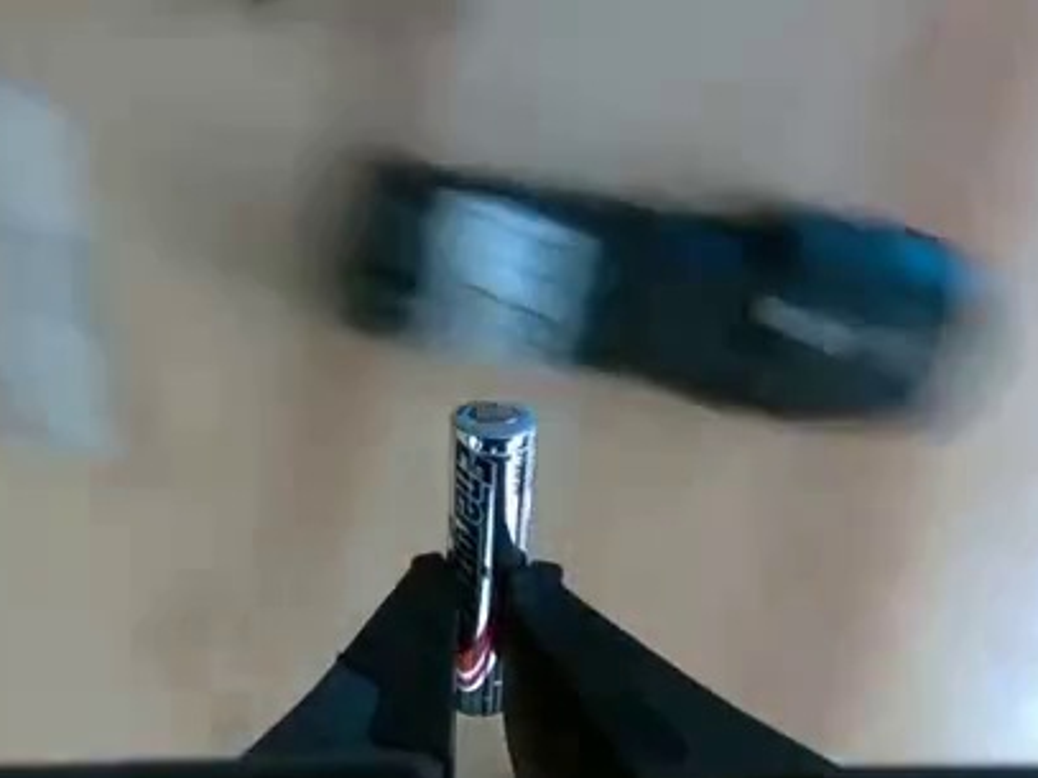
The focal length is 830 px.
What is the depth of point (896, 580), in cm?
15.9
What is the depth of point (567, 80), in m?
0.139
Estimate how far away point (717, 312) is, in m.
0.141
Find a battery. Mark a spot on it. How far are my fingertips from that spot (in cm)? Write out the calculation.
Where the fingertips would meet: at (497, 600), depth ≈ 10.9 cm
Battery: at (490, 521), depth ≈ 9.9 cm
Forward = object depth − fingertip depth = 9.9 − 10.9 = -1.0 cm
Right of the fingertips ≈ -0.2 cm
Down from the fingertips ≈ -1.1 cm
Distance = √(forward² + right² + down²) = √((-1.0)² + (-0.2)² + (-1.1)²) = 1.5 cm
